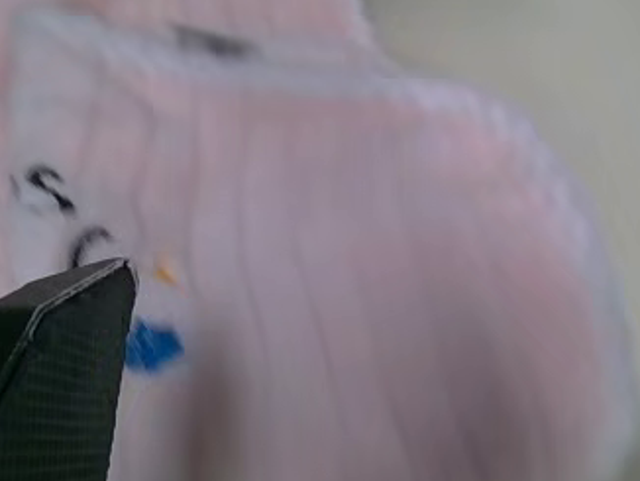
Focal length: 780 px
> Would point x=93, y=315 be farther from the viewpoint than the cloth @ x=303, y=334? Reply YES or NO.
NO
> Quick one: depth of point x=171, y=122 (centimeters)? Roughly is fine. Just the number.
18
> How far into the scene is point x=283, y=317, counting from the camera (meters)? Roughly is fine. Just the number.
0.15
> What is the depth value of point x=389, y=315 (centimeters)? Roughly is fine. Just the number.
16
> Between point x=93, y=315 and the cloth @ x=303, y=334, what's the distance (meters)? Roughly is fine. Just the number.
0.07
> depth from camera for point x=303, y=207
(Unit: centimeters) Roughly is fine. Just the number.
17
